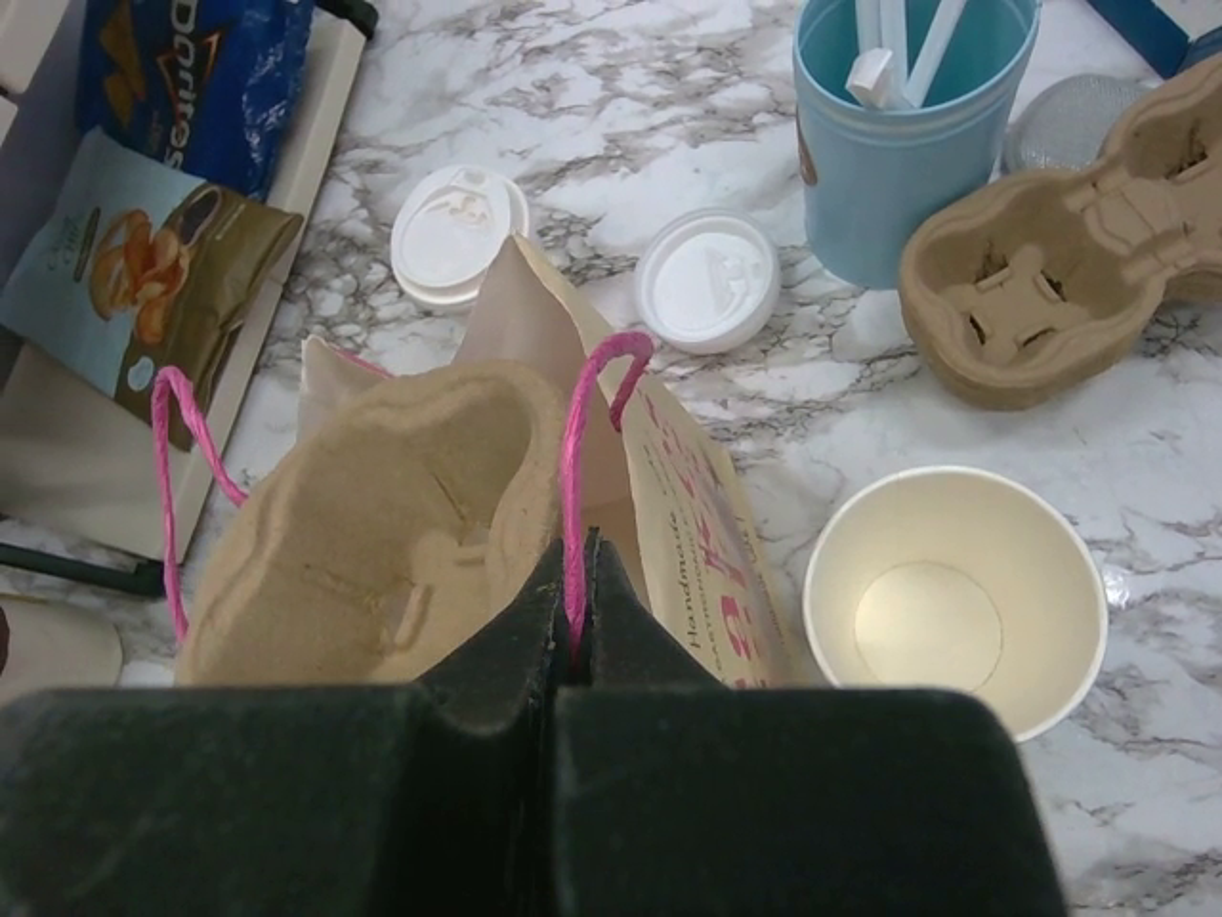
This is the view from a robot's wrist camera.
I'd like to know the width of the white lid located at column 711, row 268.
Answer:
From the image, the width of the white lid located at column 711, row 268 is estimated at 9.2cm.
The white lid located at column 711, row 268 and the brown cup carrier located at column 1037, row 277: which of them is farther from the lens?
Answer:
Seen from the camera, of the white lid located at column 711, row 268 and the brown cup carrier located at column 1037, row 277 the further one is the white lid.
